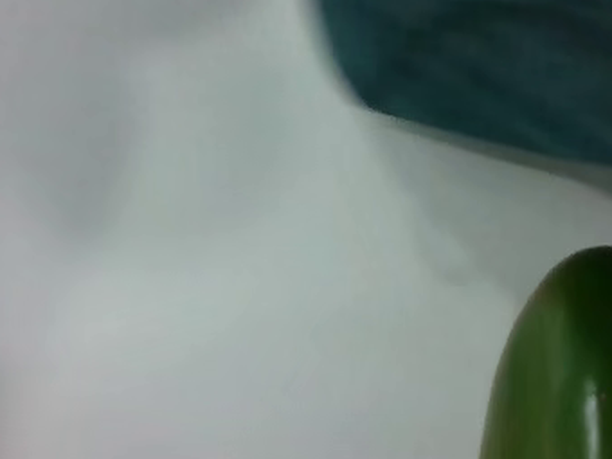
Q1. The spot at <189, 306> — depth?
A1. 26.3cm.

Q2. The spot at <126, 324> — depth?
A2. 26.4cm.

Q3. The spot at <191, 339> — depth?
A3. 26.0cm.

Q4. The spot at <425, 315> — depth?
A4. 25.4cm.

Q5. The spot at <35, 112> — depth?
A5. 28.5cm.

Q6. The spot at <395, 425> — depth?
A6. 24.7cm.

